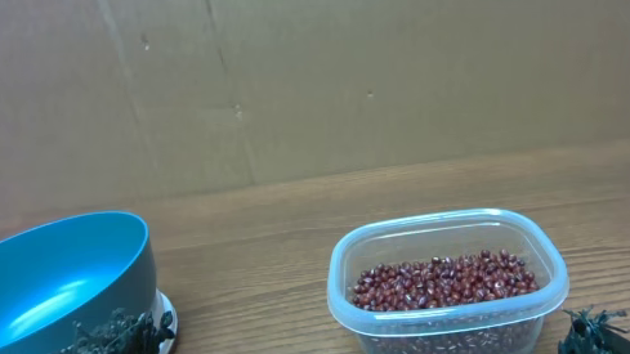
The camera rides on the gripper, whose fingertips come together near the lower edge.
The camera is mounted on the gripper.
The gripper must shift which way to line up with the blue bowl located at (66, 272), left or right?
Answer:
left
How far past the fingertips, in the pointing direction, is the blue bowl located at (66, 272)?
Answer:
23.3 cm
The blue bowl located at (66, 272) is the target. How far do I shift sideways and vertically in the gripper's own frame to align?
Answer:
26.7 cm to the left and 15.3 cm down
